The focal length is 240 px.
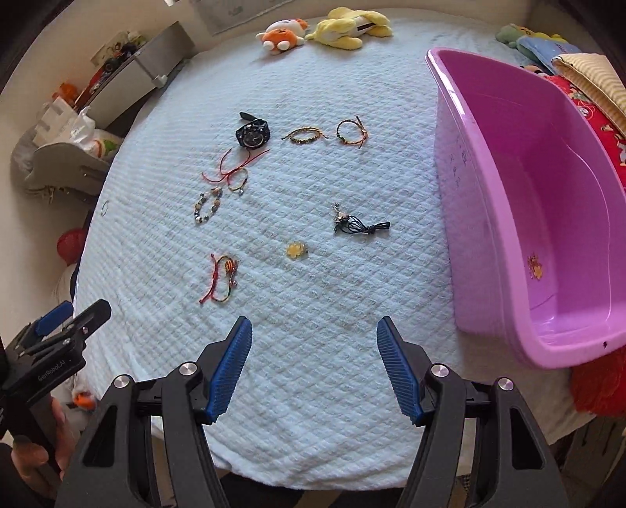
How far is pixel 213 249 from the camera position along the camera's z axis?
38.2 cm

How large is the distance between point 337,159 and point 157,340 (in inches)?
17.91

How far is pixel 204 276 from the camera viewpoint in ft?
1.21

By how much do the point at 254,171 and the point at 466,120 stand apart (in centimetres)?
35.9

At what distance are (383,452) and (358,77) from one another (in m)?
0.71

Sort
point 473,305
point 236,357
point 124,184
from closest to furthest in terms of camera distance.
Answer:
point 236,357 < point 473,305 < point 124,184

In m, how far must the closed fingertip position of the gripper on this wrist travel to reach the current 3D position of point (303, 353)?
0.19

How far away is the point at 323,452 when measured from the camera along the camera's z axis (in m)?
0.25

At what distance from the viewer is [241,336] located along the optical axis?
0.337 ft

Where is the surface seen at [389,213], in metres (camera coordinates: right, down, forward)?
(0.108, -0.077, 0.329)

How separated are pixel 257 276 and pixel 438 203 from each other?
0.29m

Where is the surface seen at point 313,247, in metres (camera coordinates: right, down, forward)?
(-0.002, -0.027, 0.336)

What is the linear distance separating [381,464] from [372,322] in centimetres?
20.4

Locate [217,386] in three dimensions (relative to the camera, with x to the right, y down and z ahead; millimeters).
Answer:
(-34, 41, 71)

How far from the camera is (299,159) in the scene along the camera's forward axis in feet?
1.27

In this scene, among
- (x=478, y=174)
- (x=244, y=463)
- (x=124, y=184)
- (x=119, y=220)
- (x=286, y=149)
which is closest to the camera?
(x=478, y=174)

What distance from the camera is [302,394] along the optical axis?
0.29m

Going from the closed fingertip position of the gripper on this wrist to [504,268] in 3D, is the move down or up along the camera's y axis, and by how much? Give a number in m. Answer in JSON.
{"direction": "up", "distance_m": 0.035}

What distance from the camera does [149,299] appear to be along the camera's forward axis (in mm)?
393

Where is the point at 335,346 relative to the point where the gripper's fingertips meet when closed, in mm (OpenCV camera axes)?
(26, 66, 170)

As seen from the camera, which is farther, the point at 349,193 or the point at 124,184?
the point at 124,184

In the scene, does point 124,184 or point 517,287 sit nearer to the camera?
point 517,287

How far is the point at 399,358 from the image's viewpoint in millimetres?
87

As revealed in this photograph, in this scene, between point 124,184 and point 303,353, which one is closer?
point 303,353

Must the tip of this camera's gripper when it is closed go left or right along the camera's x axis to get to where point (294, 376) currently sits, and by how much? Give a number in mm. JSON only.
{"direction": "left", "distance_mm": 27}

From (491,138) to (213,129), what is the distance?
0.59 meters

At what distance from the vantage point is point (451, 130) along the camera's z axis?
0.20 m
